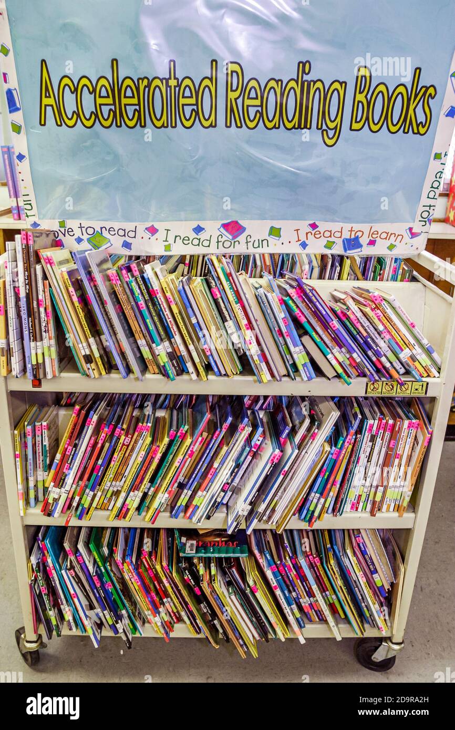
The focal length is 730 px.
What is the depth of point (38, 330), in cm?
121.3
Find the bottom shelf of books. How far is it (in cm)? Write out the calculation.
Position in the image: (214, 585)
Edge pixels: (30, 582), (401, 585)
Size in the image = √((401 − 30)² + (585 − 582)²) = 371 px
Physical size ≈ 72.2 cm
Distance = focal length × physical size ÷ size in the image = 730 × 72.2 ÷ 371 = 142.1 cm
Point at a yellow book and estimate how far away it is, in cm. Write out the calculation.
Position in the image: (239, 318)
Edge pixels: (212, 254), (266, 381)
Size in the image = √((266 − 212)² + (381 − 254)²) = 138 px
Physical size ≈ 23.0 cm
Distance = focal length × physical size ÷ size in the image = 730 × 23.0 ÷ 138 = 121.7 cm
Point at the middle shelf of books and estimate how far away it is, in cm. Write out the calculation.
Position in the image: (217, 458)
Edge pixels: (16, 458), (422, 461)
Size in the image = √((422 − 16)² + (461 − 458)²) = 406 px
Physical size ≈ 74.4 cm
Distance = focal length × physical size ÷ size in the image = 730 × 74.4 ÷ 406 = 133.8 cm
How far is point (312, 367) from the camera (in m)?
1.275
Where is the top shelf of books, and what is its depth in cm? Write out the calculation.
Position in the image: (222, 386)
Edge pixels: (9, 383), (438, 389)
Size in the image = √((438 − 9)² + (389 − 383)²) = 429 px
Physical size ≈ 74.1 cm
Distance = focal length × physical size ÷ size in the image = 730 × 74.1 ÷ 429 = 126.1 cm
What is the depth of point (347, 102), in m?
1.179
